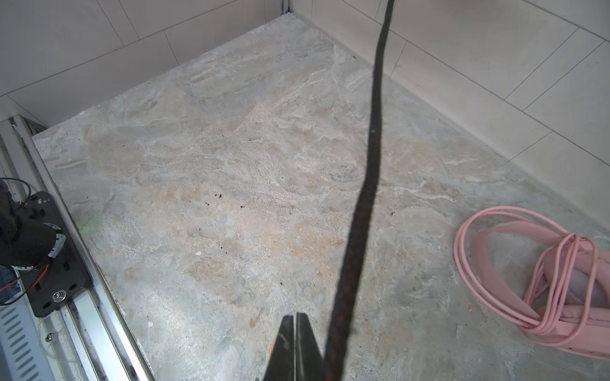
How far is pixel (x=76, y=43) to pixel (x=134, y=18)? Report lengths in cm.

12.5 centimeters

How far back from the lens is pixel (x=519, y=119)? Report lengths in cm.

43.2 centimeters

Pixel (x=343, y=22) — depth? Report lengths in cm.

58.7 centimeters

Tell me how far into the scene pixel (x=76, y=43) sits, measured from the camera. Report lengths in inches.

17.4 inches

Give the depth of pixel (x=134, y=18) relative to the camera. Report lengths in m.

0.476 meters

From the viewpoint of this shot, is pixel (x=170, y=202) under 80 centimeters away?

yep

